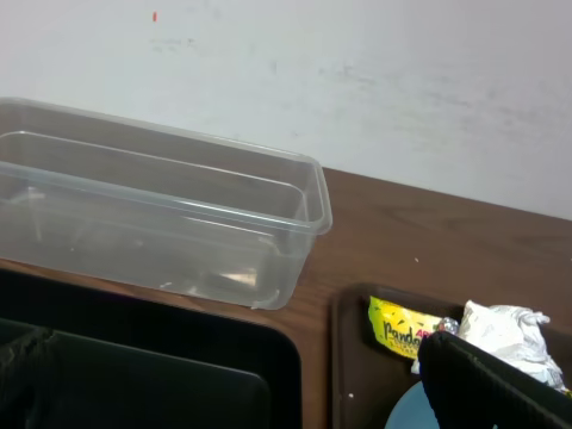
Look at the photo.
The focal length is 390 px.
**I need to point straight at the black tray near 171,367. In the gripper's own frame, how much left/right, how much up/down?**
4.8 cm to the left, 14.0 cm down.

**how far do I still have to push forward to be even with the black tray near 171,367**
12.3 cm.

